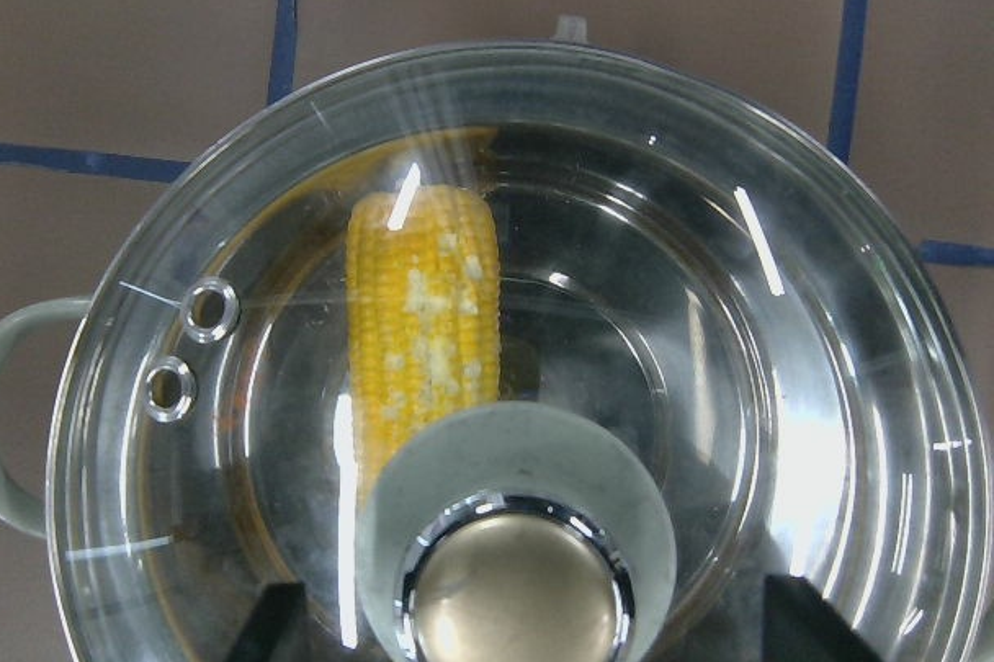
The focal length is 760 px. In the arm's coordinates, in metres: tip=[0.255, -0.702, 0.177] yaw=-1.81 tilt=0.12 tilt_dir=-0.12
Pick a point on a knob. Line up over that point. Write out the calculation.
Knob: pixel (517, 582)
Spot straight below the gripper: (530, 595)
Offset right in the picture ≈ -0.003 m
Offset up in the picture ≈ 0.009 m
Picture right, in the arm's axes = (cos(yaw), sin(yaw)) = (cos(-1.81), sin(-1.81)) = (-0.237, -0.972)
Picture up, in the arm's axes = (-sin(yaw), cos(yaw)) = (0.972, -0.237)
Move = offset right × picture right + offset up × picture up = -0.003 × (-0.237, -0.972) + 0.009 × (0.972, -0.237) = (0.009, 0.001) m
Target = tip + move = (0.255, -0.702) + (0.009, 0.001) = (0.264, -0.701) m
Length of the move = √(0.009² + 0.001²) = 0.009 m
Lined up before the move (within 0.02 m)? 0.009 < 0.02, so yes
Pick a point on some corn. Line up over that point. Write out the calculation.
Corn: pixel (420, 324)
Spot straight below the gripper: (530, 595)
Offset right in the picture ≈ -0.028 m
Offset up in the picture ≈ 0.058 m
Picture right, in the arm's axes = (cos(yaw), sin(yaw)) = (cos(-1.81), sin(-1.81)) = (-0.237, -0.972)
Picture up, in the arm's axes = (-sin(yaw), cos(yaw)) = (0.972, -0.237)
Move = offset right × picture right + offset up × picture up = -0.028 × (-0.237, -0.972) + 0.058 × (0.972, -0.237) = (0.063, 0.013) m
Target = tip + move = (0.255, -0.702) + (0.063, 0.013) = (0.318, -0.689) m
Length of the move = √(0.063² + 0.013²) = 0.064 m
Lined up before the move (within 0.02 m)? 0.064 ≥ 0.02, so no
